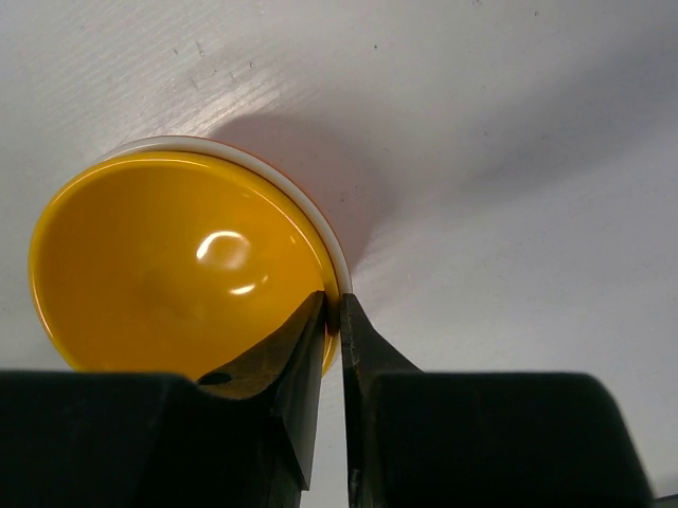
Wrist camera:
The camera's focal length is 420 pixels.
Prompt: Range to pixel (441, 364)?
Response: Roughly 225 millimeters from the viewpoint.

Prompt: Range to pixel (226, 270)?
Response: Roughly 198 millimeters from the viewpoint.

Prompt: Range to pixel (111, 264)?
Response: Roughly 173 millimeters from the viewpoint.

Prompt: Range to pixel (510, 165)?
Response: Roughly 181 millimeters from the viewpoint.

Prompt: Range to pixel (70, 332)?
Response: Roughly 162 millimeters from the viewpoint.

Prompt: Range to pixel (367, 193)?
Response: Roughly 192 millimeters from the viewpoint.

